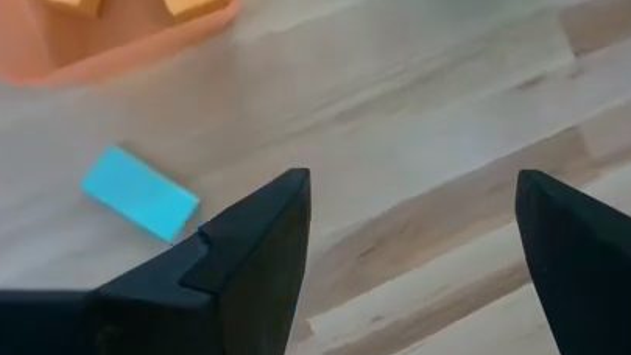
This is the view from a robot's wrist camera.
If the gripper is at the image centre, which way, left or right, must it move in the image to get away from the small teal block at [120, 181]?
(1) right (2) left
(1)
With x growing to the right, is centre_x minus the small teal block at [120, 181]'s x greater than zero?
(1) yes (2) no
(1)
